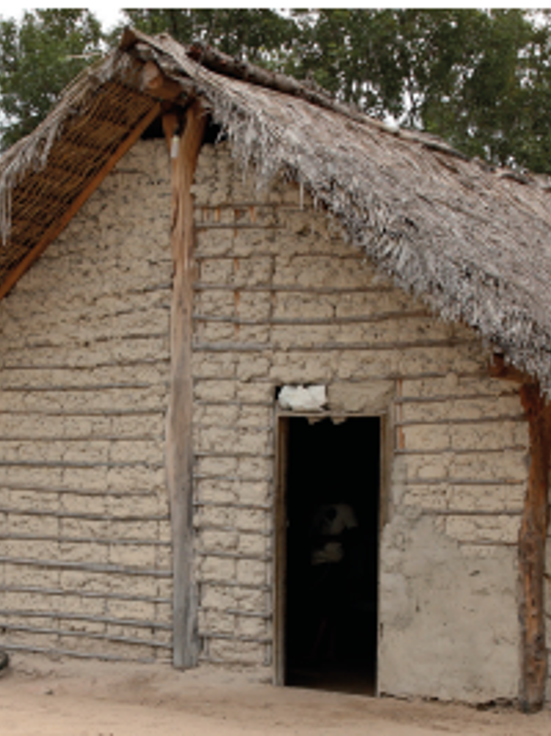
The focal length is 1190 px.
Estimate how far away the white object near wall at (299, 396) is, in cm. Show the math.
Edge pixels: (277, 398), (327, 398)
Real span ≈ 30.1 cm
Apparent span = 327 − 277 = 50 px
Depth = focal length × real span ÷ apparent span = 1190 × 30.1 ÷ 50 = 716.4 cm
